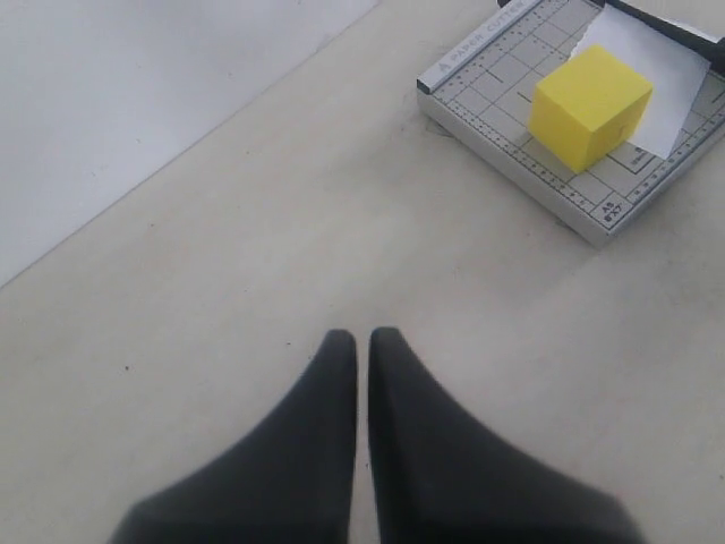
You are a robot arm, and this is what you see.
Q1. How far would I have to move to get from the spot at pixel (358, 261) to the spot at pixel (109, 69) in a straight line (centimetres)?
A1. 27.2 cm.

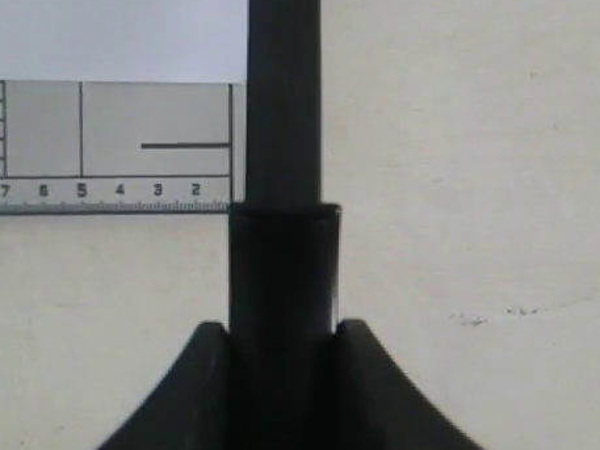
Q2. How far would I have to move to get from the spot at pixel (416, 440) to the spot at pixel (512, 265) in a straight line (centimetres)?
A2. 14.8 cm.

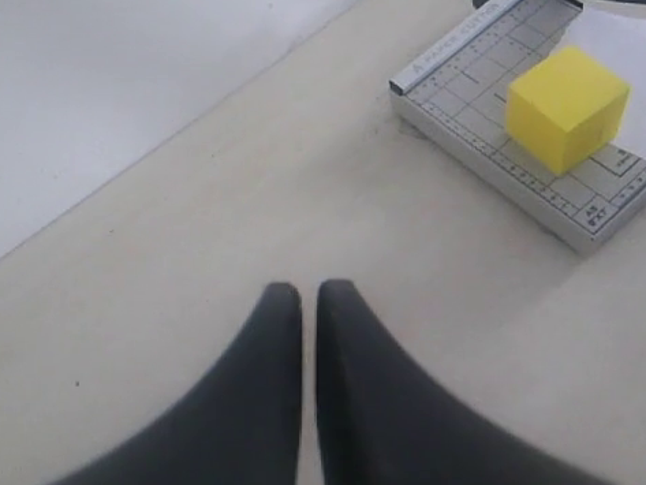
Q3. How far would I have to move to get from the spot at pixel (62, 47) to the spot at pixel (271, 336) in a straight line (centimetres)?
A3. 50.9 cm.

